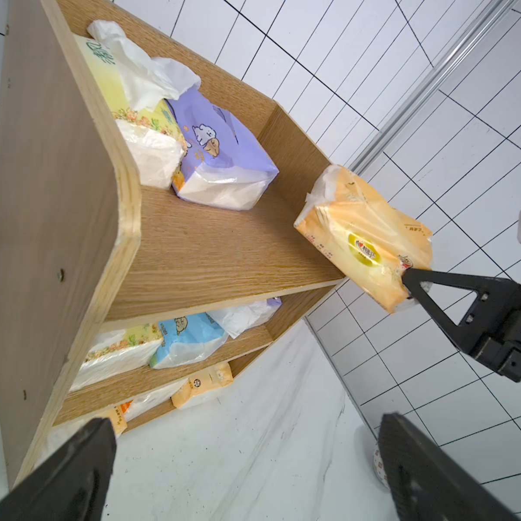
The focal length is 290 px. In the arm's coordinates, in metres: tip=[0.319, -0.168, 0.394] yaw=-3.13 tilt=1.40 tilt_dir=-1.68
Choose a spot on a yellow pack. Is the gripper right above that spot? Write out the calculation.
Yellow pack: at (373, 241)
Spot straight below the gripper: below the picture
Error right in the picture ≈ 0.131 m
Error up in the picture ≈ 0.170 m
Picture right, in the arm's axes = (cos(yaw), sin(yaw)) = (cos(-3.13), sin(-3.13)) = (-1.000, -0.012)
Picture up, in the arm's axes = (-sin(yaw), cos(yaw)) = (0.012, -1.000)
Move = error right × picture right + error up × picture up = 0.131 × (-1.000, -0.012) + 0.170 × (0.012, -1.000) = (-0.129, -0.172) m
New position = tip + move = (0.319, -0.168) + (-0.129, -0.172) = (0.190, -0.340) m
Distance to move = √((-0.129)² + (-0.172)²) = 0.215 m
Lined up (within 0.02 m)? 0.215 ≥ 0.02, so no
